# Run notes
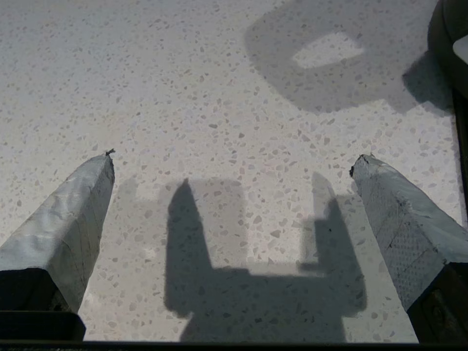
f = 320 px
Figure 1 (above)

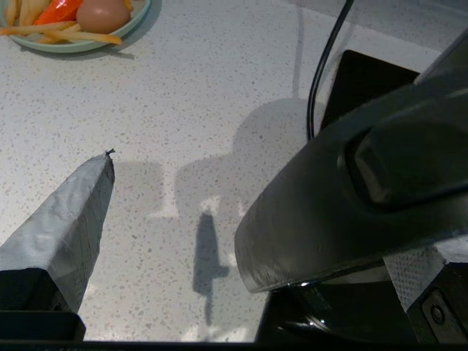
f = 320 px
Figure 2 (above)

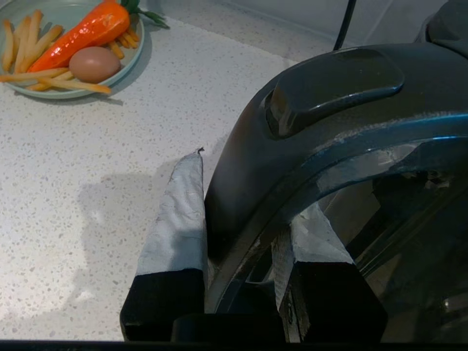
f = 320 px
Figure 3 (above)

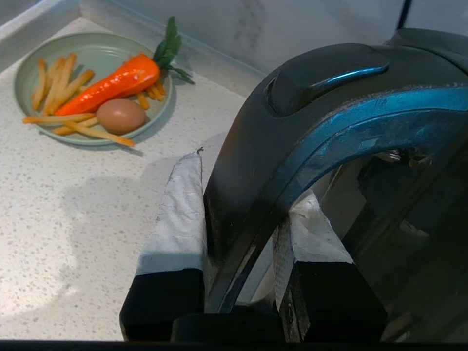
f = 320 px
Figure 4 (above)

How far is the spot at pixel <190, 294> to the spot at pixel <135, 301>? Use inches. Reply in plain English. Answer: Measured point to point, the spot at pixel <190, 294> and the spot at pixel <135, 301> are 0.5 inches apart.
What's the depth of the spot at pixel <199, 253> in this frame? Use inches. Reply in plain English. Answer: The distance from the camera to the spot at pixel <199, 253> is 3.4 inches.
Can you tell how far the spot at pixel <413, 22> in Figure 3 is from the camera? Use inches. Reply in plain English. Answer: The spot at pixel <413, 22> in Figure 3 sits 14.9 inches from the camera.
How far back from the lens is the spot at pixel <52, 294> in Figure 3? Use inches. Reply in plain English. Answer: Along the camera's viewing axis, the spot at pixel <52, 294> in Figure 3 is 10.9 inches out.
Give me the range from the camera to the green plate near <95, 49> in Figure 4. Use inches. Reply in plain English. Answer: The z-distance from the camera to the green plate near <95, 49> in Figure 4 is 17.8 inches.
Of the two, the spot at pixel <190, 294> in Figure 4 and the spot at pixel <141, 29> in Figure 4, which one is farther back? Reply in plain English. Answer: Between the spot at pixel <190, 294> in Figure 4 and the spot at pixel <141, 29> in Figure 4, the one lying at greater depth is the spot at pixel <141, 29> in Figure 4.
